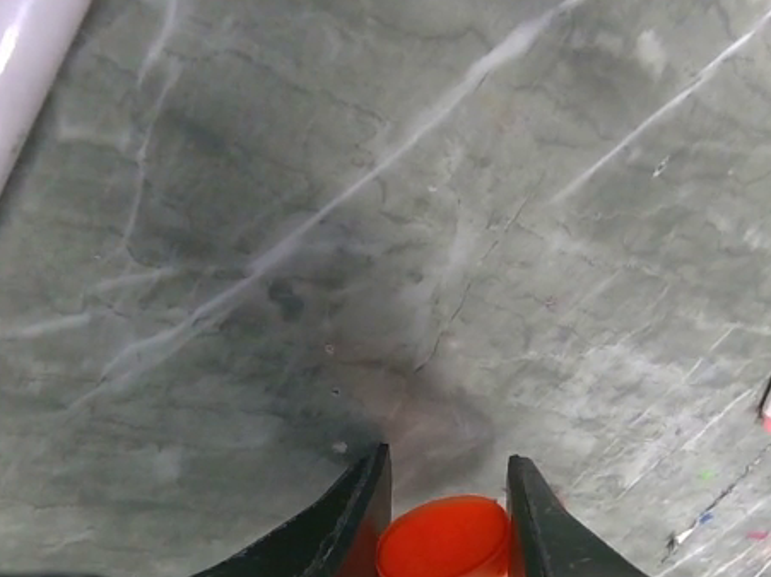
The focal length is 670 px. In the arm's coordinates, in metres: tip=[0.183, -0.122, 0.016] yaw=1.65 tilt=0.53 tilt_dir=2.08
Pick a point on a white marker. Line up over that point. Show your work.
White marker: pixel (23, 24)
Spot straight below the gripper: (455, 467)
Offset right in the picture ≈ -0.052 m
Offset up in the picture ≈ 0.091 m
Picture right, in the arm's axes = (cos(yaw), sin(yaw)) = (cos(1.65), sin(1.65)) = (-0.079, 0.997)
Picture up, in the arm's axes = (-sin(yaw), cos(yaw)) = (-0.997, -0.079)
Move = offset right * picture right + offset up * picture up = -0.052 * (-0.079, 0.997) + 0.091 * (-0.997, -0.079) = (-0.087, -0.059) m
Target = tip + move = (0.183, -0.122) + (-0.087, -0.059) = (0.096, -0.181) m
Length of the move = sqrt((-0.087)^2 + (-0.059)^2) = 0.105 m
Lined up to begin with (within 0.02 m)? 0.105 >= 0.02, so no
